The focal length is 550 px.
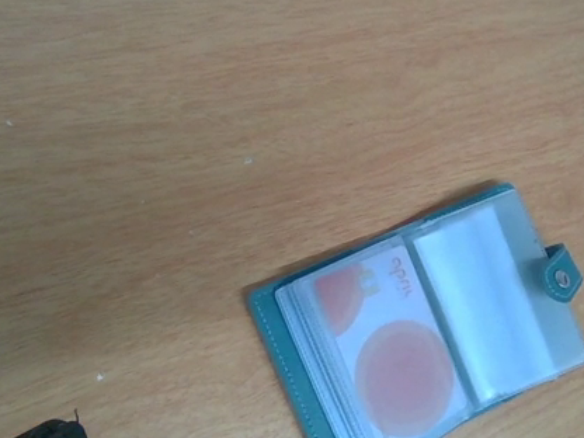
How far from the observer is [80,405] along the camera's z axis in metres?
0.22

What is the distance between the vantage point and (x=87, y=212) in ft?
0.79

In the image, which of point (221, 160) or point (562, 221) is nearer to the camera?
point (221, 160)

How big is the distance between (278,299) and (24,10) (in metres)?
0.17

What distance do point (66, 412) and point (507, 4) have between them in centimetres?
32.0

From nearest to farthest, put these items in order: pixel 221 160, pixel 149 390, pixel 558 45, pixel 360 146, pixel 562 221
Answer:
1. pixel 149 390
2. pixel 221 160
3. pixel 360 146
4. pixel 562 221
5. pixel 558 45

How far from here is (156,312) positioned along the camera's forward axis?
0.24m

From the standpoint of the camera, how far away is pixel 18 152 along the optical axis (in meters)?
0.24

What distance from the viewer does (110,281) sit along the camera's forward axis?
0.773 ft

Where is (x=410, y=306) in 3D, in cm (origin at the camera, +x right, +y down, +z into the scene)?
(5.7, 4.2, 25.8)

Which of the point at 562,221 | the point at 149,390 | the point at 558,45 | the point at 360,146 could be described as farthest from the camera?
the point at 558,45

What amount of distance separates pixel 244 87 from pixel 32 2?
3.76 inches

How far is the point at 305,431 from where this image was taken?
24.1 centimetres

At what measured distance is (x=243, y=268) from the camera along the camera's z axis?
0.827 feet

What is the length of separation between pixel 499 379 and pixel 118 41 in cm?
24.0

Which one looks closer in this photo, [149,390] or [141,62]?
[149,390]

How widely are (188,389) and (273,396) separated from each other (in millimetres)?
37

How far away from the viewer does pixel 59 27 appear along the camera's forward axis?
254mm

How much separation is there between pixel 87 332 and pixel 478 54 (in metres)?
0.25

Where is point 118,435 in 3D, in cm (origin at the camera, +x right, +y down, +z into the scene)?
(-7.0, 8.8, 22.3)

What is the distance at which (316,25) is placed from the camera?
0.29 metres

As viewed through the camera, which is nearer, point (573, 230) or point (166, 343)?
point (166, 343)

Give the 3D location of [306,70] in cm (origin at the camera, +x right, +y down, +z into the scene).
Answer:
(0.8, -7.4, 28.3)
